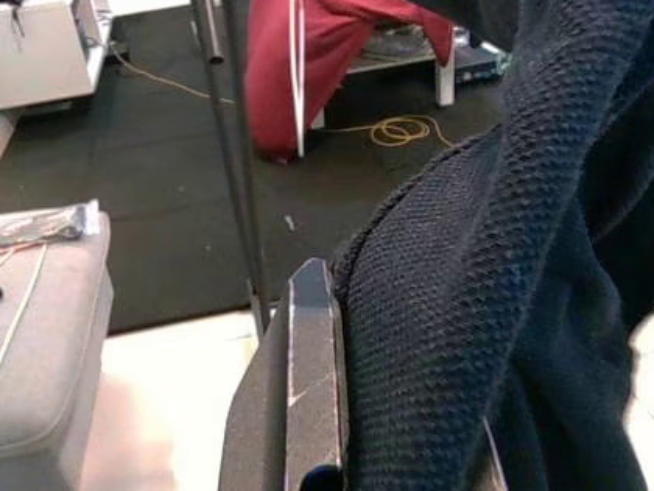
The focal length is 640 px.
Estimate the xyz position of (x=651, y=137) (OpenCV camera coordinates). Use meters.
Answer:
(0.042, -0.014, 0.084)

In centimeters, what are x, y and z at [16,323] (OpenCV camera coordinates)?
(-45.7, 11.4, 91.5)

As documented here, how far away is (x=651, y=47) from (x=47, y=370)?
0.904m

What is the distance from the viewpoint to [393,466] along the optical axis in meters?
0.063

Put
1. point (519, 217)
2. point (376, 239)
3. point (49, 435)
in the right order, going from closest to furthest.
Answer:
point (519, 217) < point (376, 239) < point (49, 435)

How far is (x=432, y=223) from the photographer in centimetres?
8.0

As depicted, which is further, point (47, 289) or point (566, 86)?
point (47, 289)

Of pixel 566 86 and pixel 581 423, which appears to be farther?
pixel 581 423

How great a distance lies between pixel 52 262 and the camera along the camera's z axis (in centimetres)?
102.8

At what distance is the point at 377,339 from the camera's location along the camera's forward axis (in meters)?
0.073

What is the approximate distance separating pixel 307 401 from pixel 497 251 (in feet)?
0.084

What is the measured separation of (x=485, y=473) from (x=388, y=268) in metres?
0.027

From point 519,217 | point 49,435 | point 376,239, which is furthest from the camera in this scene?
point 49,435

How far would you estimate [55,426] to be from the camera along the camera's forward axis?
2.681 feet

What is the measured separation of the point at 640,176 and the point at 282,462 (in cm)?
6.4

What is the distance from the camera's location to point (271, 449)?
0.219 feet

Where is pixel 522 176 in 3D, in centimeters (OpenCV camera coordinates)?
(1.9, -0.7, 6.3)

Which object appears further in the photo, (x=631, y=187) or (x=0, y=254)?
(x=0, y=254)

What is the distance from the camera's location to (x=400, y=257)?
80 millimetres

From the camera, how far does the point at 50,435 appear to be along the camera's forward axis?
81.2cm

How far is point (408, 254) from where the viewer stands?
7.9 centimetres
